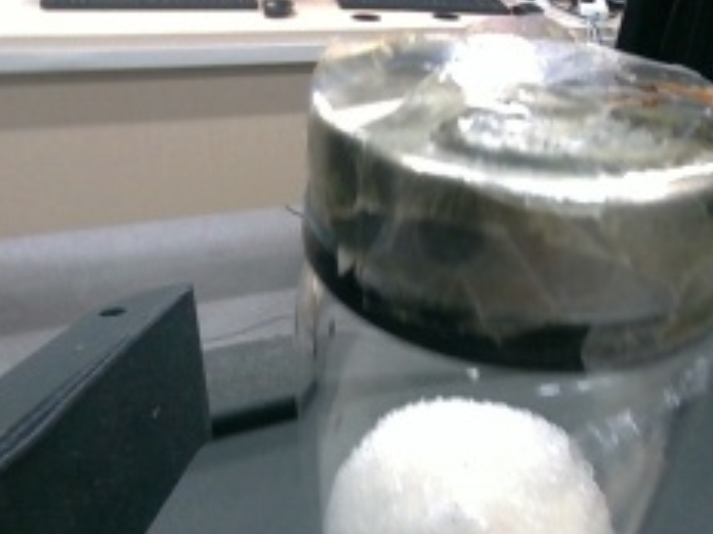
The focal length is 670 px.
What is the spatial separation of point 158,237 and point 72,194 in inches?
29.15

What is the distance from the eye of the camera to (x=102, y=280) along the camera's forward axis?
6.809ft

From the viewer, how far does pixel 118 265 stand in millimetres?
2134

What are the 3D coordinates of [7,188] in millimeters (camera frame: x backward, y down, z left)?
(-1473, -159, 690)

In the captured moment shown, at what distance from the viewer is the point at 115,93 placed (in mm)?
1429

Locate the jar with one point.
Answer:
(527, 332)

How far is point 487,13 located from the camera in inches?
65.09

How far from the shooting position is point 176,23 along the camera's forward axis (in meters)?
1.507

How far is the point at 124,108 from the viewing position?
1450mm

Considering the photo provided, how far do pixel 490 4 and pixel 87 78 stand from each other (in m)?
0.978

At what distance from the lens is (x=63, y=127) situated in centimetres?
143.5

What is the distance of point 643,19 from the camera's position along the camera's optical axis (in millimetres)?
1181

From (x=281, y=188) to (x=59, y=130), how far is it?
1.538 feet

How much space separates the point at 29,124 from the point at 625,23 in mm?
1175

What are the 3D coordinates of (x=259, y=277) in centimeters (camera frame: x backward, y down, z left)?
(-204.6, 3.0, 27.4)

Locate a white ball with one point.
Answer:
(471,517)
